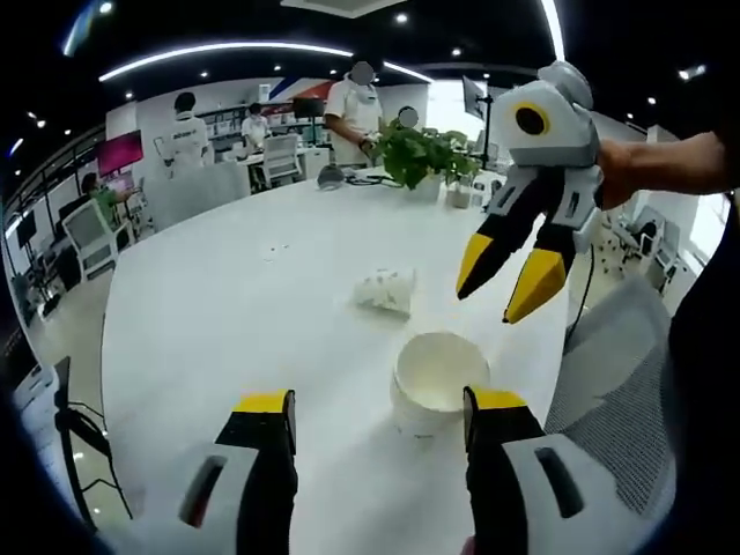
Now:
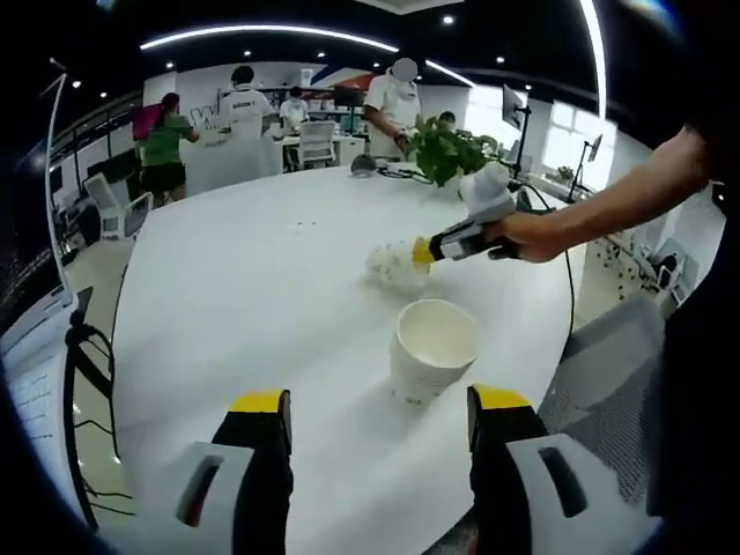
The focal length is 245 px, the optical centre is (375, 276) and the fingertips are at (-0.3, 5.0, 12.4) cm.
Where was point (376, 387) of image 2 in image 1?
[381, 421]
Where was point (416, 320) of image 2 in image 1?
[418, 354]
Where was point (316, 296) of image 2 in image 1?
[302, 328]
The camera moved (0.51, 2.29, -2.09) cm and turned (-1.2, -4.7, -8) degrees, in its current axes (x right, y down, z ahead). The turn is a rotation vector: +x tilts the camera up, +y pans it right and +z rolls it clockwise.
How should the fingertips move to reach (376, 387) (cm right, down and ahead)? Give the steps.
Match in image 1: (381, 421)
Lens distortion: too large to triangulate
Depth: about 25.8 cm
Right of the camera: about 0.1 cm
Down from the camera: about 12.6 cm
From the fingertips = (right, down, depth) - fingertips = (0.1, 12.6, 25.8) - (-0.3, 5.0, 12.4) = (0.4, 7.6, 13.4) cm
If I closed now, would that point be between the fingertips? no
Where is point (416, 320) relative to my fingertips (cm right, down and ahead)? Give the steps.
Match in image 1: (418, 354)
Lens distortion: small
Without the rotation = (418, 354) rotated by (1.2, 4.7, 8) degrees = (428, 356)
Shift in y = 356 - 320 = 36 px
Pixels from centre = 356 - 276 = 80 px
Depth = (focal length * move down - pixels from centre * move ahead) / shift = (245 * 2.29 - 80 * (-2.09)) / 36 = (561.05 - (-167.2)) / 36 = 728.25 / 36 = 20.2 cm
Right of the camera = (x - centre x) * depth / focal length = (416 - 375) * 20.2 / 245 = 3.4 cm
Down from the camera = (y - centre y) * depth / focal length = (320 - 276) * 20.2 / 245 = 3.6 cm
From the fingertips = (right, down, depth) - fingertips = (3.4, 3.6, 20.2) - (-0.3, 5.0, 12.4) = (3.7, -1.4, 7.8) cm
If I closed now, would that point be between the fingertips? no
